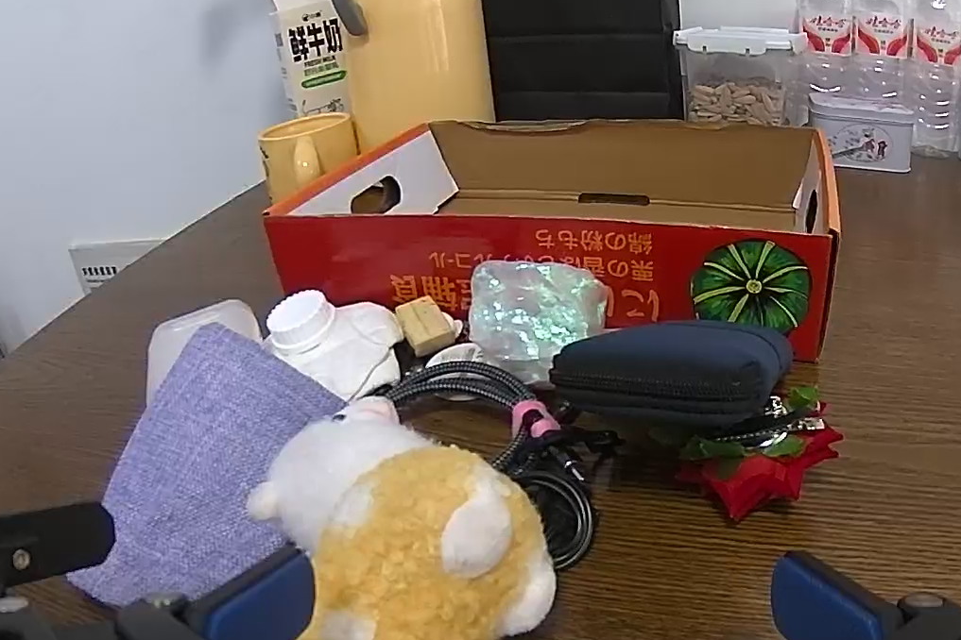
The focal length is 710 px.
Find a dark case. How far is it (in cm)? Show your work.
Pixel: (704, 375)
Edges: (558, 354), (778, 383)
Size in pixels = sqrt((778 - 558)^2 + (383 - 354)^2) = 222 px
True size: about 7.2 cm
Distance = focal length * true size / size in pixels = 710 * 7.2 / 222 = 23.0 cm
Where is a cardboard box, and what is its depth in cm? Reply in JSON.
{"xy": [651, 243], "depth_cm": 32.8}
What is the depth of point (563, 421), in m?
0.295
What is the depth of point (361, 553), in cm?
17.8
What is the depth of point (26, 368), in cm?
42.6
